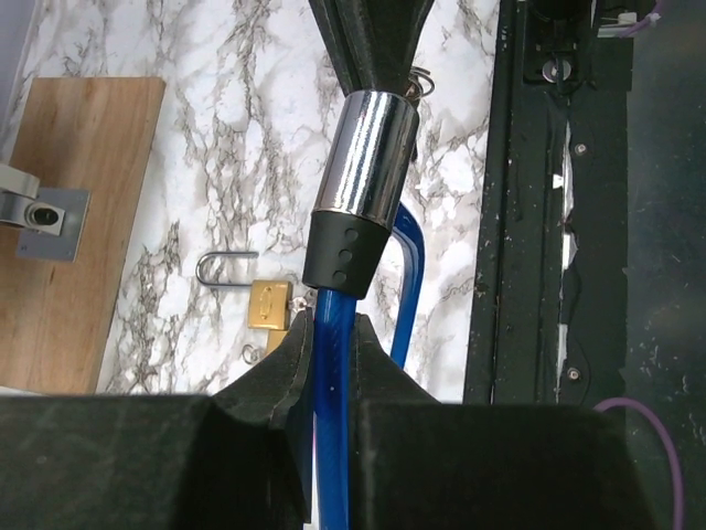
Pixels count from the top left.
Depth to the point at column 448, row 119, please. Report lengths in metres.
0.51 metres

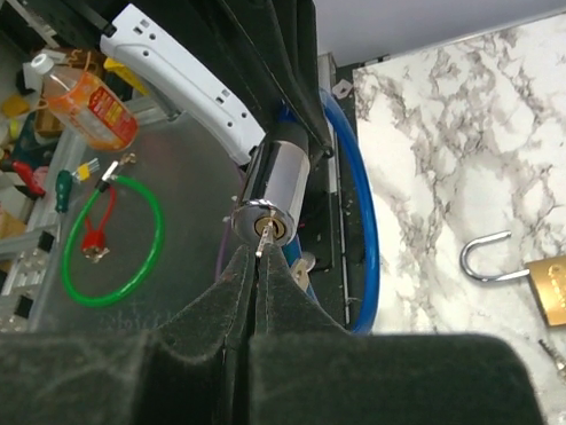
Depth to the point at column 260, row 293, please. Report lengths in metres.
0.10 metres

